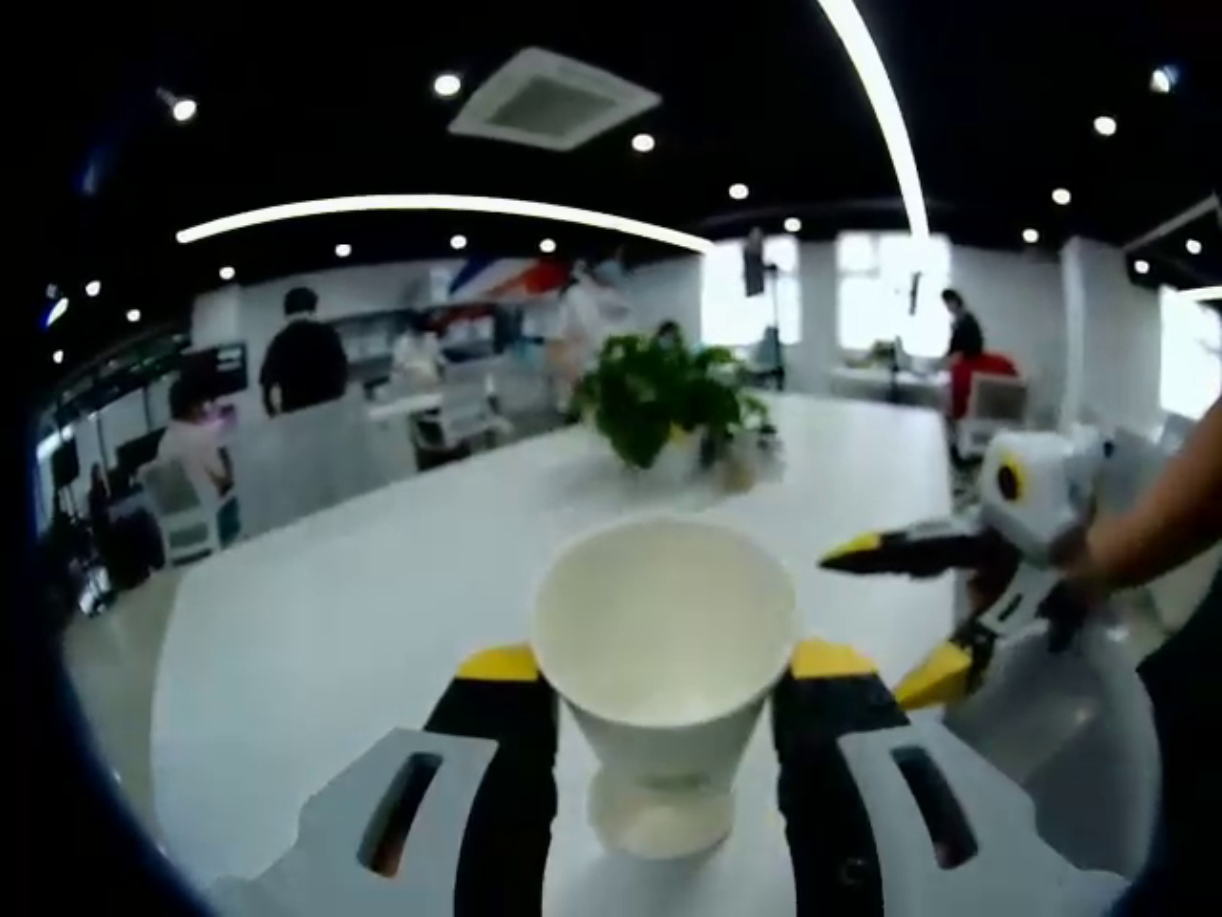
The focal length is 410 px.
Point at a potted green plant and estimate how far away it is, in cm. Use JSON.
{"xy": [655, 392], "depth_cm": 70.2}
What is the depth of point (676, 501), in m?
0.76
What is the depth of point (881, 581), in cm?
46.1
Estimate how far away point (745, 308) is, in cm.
527.7
